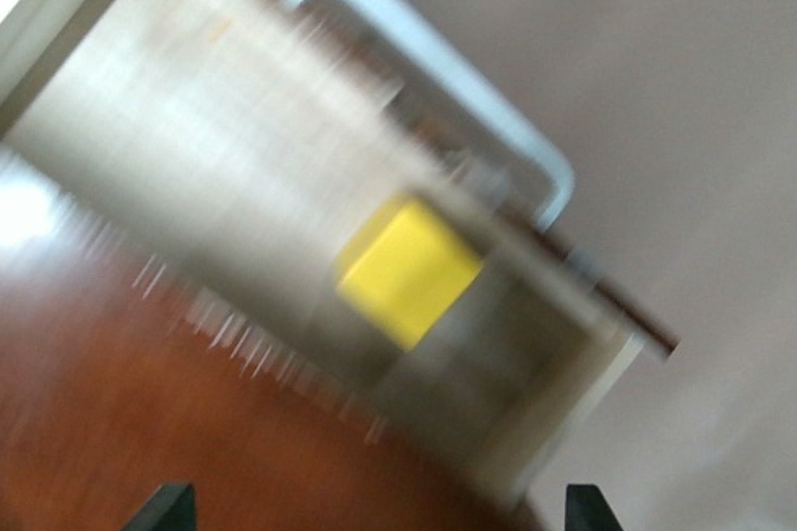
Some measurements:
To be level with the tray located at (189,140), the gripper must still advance 15 centimeters.
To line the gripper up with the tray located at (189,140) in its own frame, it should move 10 centimeters left and 11 centimeters up.
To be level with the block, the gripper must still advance 15 centimeters.
